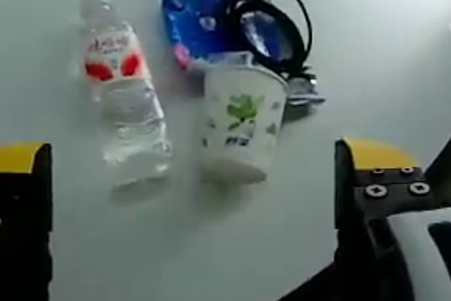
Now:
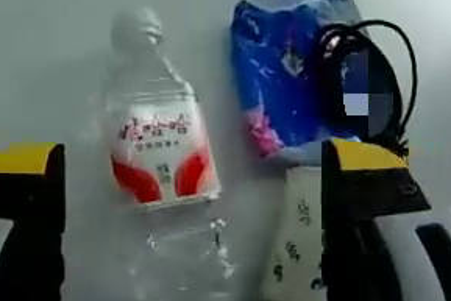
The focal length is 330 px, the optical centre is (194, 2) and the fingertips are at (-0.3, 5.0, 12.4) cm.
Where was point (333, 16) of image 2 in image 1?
out of view
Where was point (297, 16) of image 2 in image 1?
out of view
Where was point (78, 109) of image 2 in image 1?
[58, 63]
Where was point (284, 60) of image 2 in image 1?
[201, 21]
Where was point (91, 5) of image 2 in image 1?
out of view
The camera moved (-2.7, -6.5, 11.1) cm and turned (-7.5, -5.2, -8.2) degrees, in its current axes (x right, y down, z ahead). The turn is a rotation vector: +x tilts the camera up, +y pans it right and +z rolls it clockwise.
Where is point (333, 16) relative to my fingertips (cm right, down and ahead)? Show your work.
Match in image 1: out of view, so can't triangulate
Estimated depth ≈ 24.7 cm
Right of the camera ≈ 11.1 cm
Down from the camera ≈ 1.1 cm
Offset = (right, down, depth) - fingertips = (11.1, 1.1, 24.7) - (-0.3, 5.0, 12.4) = (11.4, -3.9, 12.3) cm
Is that point where the fingertips would close? no
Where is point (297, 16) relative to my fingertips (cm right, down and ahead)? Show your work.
Match in image 1: out of view, so can't triangulate
Estimated depth ≈ 23.9 cm
Right of the camera ≈ 7.7 cm
Down from the camera ≈ 1.0 cm
Offset = (right, down, depth) - fingertips = (7.7, 1.0, 23.9) - (-0.3, 5.0, 12.4) = (8.0, -4.0, 11.5) cm
Is that point where the fingertips would close? no
